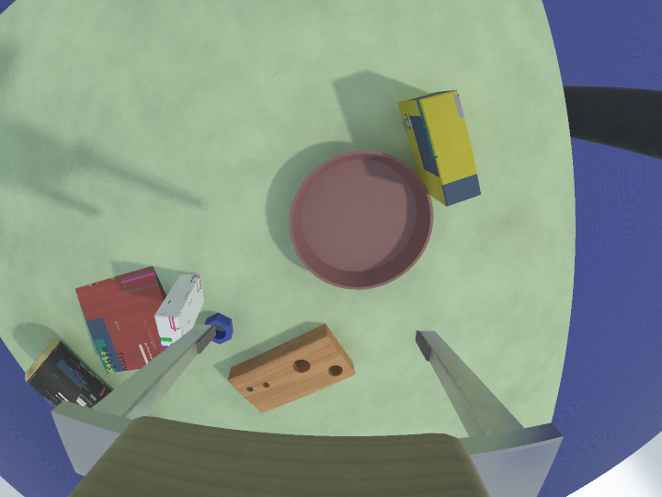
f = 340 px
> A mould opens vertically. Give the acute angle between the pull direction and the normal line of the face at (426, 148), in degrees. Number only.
90
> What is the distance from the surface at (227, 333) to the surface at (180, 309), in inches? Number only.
2
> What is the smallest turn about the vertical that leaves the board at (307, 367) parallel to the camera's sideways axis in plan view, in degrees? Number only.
29
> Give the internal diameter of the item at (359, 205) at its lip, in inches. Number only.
3
